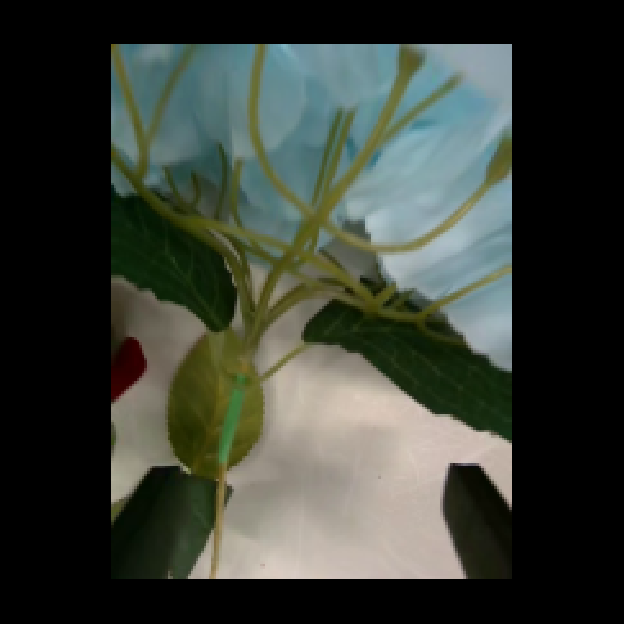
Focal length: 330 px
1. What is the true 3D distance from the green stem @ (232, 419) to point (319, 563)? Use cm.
About 8.5 cm, straight-line.
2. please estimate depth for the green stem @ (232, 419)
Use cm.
14.0 cm, roughly.
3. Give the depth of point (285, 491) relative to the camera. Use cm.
14.7 cm or so.
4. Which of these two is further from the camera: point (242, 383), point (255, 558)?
The farther one is point (255, 558).
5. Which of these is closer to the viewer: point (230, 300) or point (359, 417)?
Point (230, 300) sits closer.
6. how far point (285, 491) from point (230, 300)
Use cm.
About 9.8 cm, straight-line.
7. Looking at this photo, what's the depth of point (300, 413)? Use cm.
Somewhere near 13.6 cm.
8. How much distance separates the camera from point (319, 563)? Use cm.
15.5 cm.
